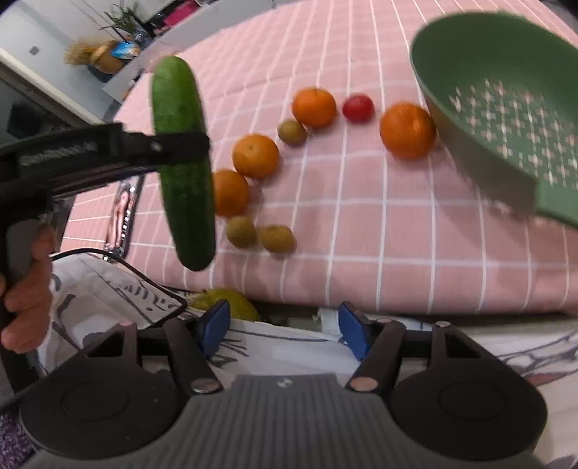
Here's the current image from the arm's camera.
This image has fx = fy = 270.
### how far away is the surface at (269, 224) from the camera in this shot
The surface at (269, 224) sits about 24.2 cm away.

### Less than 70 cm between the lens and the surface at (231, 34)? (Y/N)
Y

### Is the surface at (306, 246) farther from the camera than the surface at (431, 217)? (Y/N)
Y

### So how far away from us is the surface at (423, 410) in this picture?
About 4.4 cm.

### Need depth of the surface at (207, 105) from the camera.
Close to 37.6 cm.

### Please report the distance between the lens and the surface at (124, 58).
160.2 cm.

